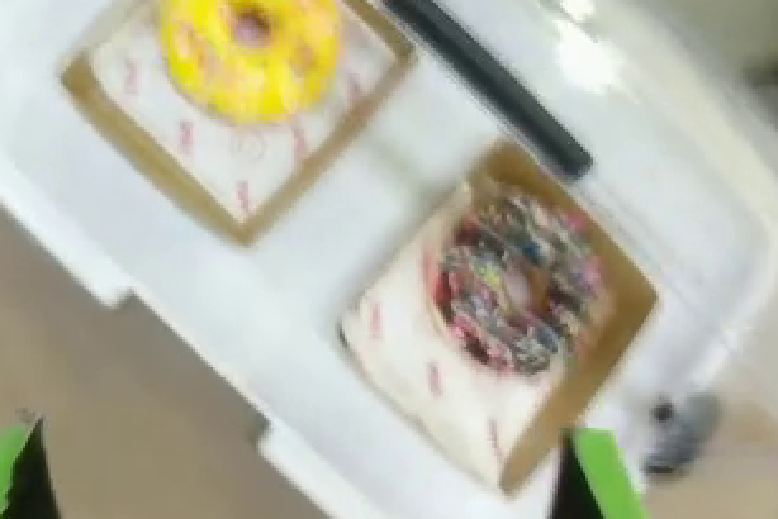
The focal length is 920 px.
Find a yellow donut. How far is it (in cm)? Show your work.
Pixel: (249, 24)
Edges: (160, 32), (340, 32)
Apparent size = 340 − 160 = 180 px
Actual size ≈ 9.3 cm
Depth = focal length × actual size ÷ apparent size = 920 × 9.3 ÷ 180 = 47.5 cm
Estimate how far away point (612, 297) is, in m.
0.47
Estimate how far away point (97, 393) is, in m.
0.46
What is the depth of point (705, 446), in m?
0.42
